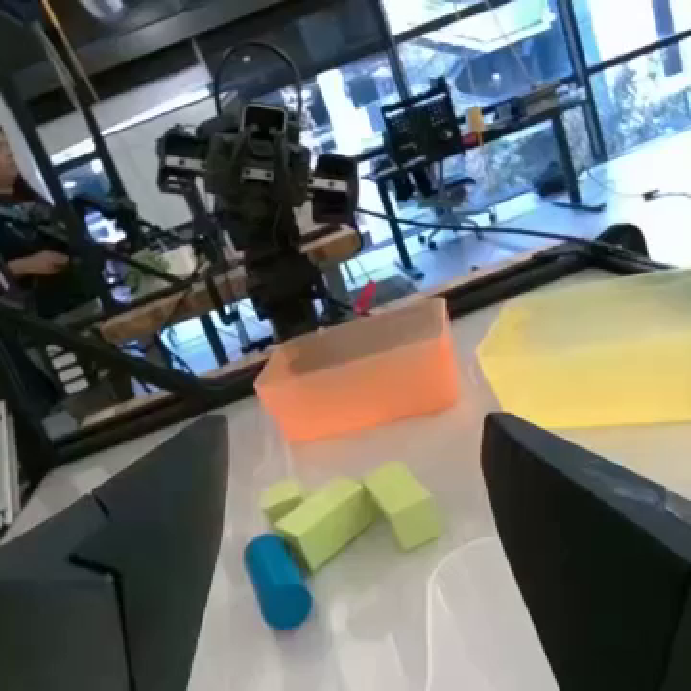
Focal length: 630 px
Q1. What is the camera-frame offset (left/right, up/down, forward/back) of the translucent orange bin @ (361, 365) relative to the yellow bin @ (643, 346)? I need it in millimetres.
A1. left by 172 mm, down by 17 mm and forward by 143 mm

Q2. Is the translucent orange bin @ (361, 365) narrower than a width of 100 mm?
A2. no

